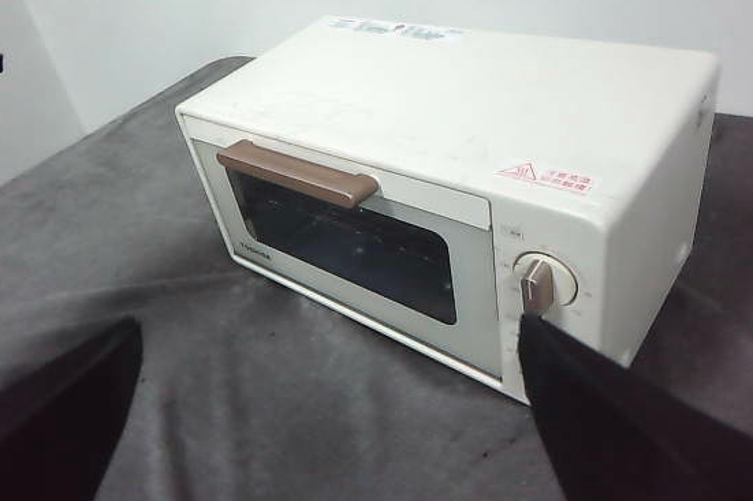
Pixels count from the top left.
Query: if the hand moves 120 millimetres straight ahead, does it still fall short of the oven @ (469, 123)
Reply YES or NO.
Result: YES
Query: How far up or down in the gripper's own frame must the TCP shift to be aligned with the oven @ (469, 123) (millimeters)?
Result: 34 millimetres down
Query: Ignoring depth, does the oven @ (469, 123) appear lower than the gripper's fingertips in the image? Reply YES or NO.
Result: NO
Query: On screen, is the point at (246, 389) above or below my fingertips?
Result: below
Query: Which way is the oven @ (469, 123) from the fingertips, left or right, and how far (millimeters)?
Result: 91 millimetres right
